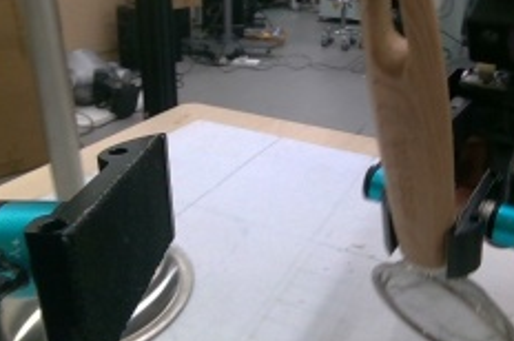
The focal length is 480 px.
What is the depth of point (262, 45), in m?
3.920
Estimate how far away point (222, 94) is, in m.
2.829
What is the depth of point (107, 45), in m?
3.162
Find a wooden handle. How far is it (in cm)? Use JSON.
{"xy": [406, 60], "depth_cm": 12.7}
